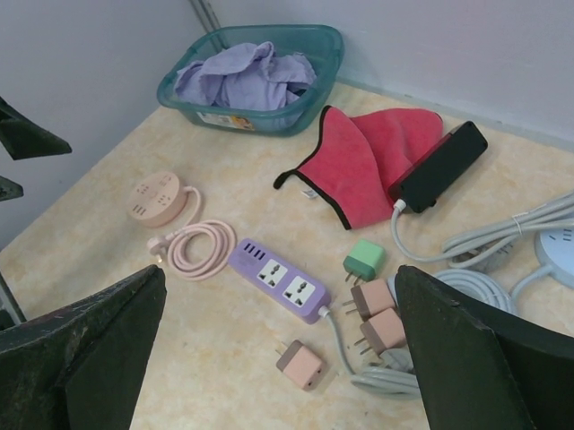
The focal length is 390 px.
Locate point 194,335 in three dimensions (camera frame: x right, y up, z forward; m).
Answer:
(-0.132, -0.172, 0.553)

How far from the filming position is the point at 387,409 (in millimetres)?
425

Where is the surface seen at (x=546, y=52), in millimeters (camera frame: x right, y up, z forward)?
(331, 207, 484)

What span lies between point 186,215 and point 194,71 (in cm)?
30.9

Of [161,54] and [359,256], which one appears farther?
[161,54]

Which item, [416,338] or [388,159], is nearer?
[416,338]

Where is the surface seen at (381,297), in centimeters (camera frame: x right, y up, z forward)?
(11.6, -10.1, 47.0)

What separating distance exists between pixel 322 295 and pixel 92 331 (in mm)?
417

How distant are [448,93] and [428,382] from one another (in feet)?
2.063

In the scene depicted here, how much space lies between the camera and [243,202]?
2.179 ft

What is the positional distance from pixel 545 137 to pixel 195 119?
0.628 meters

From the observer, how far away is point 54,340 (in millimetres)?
78

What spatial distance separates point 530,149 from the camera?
0.547 meters

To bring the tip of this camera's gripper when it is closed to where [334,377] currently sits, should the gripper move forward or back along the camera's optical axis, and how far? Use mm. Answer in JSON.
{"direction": "forward", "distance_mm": 313}

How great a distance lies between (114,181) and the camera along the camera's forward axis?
816mm

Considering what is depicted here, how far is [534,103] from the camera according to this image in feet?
1.801

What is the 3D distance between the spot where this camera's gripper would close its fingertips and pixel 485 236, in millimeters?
387

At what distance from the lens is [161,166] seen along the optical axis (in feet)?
2.601

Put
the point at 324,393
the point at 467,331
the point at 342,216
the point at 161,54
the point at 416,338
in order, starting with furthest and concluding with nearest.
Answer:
the point at 161,54 → the point at 342,216 → the point at 324,393 → the point at 416,338 → the point at 467,331

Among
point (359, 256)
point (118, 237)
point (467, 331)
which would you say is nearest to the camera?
point (467, 331)

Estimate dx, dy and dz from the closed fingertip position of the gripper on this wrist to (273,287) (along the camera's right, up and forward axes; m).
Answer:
(-0.017, -0.076, 0.373)

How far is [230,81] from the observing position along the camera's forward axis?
2.414ft

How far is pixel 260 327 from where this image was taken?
1.735 feet

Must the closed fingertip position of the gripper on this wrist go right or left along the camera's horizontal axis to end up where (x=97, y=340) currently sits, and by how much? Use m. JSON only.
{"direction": "left", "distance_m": 0.045}

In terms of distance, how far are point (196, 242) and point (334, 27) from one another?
461 mm

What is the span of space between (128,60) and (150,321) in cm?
89.5

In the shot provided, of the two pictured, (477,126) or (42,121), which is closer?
(477,126)
